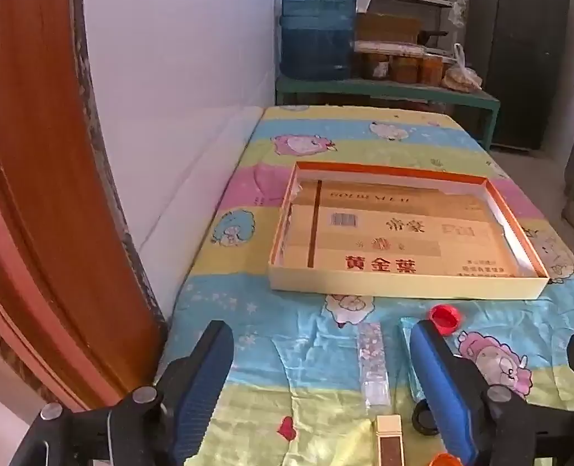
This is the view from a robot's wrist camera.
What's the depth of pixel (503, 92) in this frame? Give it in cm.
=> That's 171.2 centimetres.
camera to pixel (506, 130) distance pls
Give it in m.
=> I'd say 1.867 metres.
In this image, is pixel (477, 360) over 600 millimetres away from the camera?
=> No
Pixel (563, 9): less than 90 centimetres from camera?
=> No
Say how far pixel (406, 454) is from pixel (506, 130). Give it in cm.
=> Estimated: 232.6 centimetres.
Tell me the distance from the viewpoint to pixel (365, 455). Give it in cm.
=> About 20.1 centimetres from the camera.
